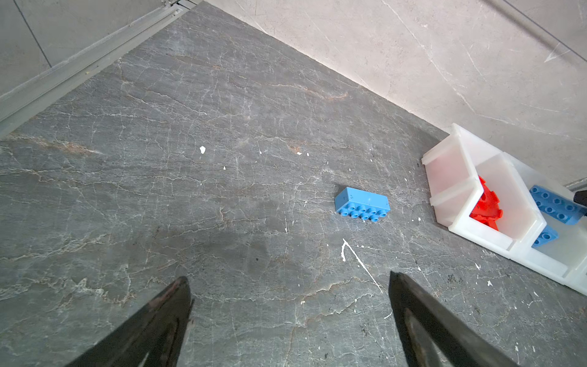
The blue lego seen at (361,204) lies to the gripper's right.
Only counting the approach direction, the blue lego seen at (361,204) is forward of the fingertip plane by 15 cm.
